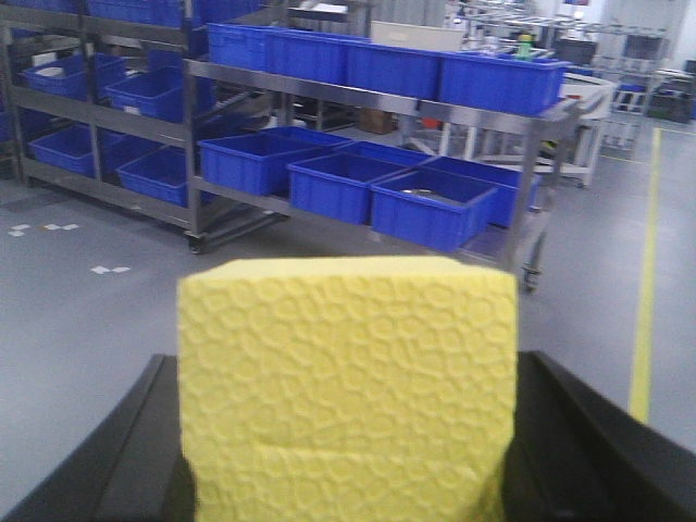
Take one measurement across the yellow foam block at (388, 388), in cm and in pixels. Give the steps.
Physical size ≈ 5.3 cm
Edges: (178, 388), (516, 388)
Size in the image = 516 - 178 = 338 px
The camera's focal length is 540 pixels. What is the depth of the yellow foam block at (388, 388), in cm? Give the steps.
Distance from the camera = focal length × physical size / size in the image = 540 × 5.3 / 338 = 8.5 cm
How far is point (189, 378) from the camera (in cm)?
8.2
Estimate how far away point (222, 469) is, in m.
0.084
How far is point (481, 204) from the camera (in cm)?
200.4
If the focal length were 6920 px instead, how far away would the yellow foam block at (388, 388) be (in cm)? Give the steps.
Distance from the camera = focal length × physical size / size in the image = 6920 × 5.3 / 338 = 108.5 cm
